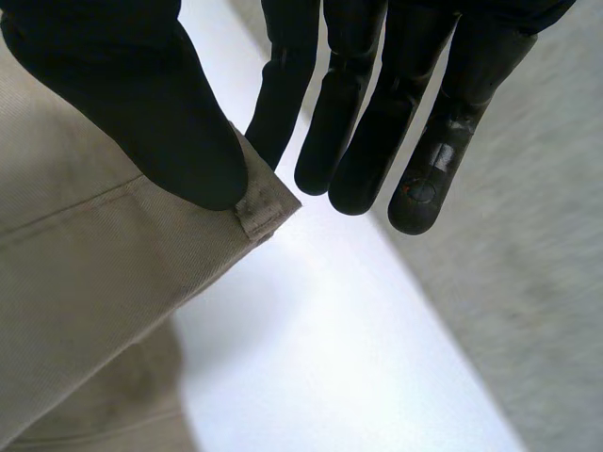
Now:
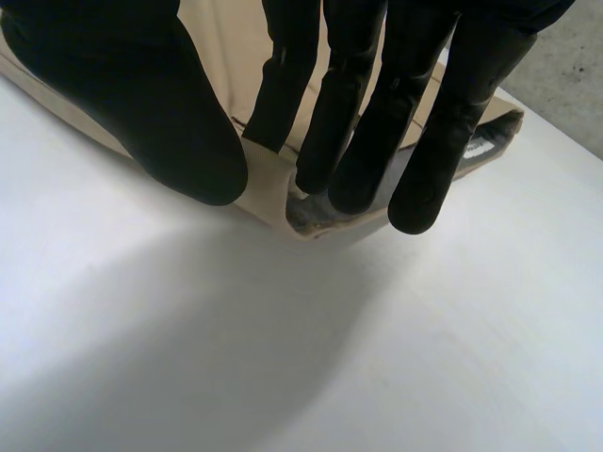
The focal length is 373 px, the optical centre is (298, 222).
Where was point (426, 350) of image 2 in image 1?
out of view
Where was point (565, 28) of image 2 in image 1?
hidden
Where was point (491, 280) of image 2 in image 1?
out of view
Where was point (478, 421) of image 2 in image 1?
out of view
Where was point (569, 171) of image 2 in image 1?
[385, 317]
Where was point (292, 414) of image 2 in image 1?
out of view
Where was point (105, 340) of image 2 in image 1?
out of view
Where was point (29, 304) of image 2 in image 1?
out of view
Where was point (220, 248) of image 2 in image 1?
out of view
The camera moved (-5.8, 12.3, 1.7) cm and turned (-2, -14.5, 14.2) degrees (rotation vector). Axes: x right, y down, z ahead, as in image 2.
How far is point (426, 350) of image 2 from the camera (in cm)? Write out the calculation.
Same point in image 1: out of view, so can't triangulate
Depth by eye ≈ 16.9 cm
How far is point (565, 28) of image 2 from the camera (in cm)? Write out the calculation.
Same point in image 1: hidden, so can't triangulate
Depth by eye ≈ 53.4 cm
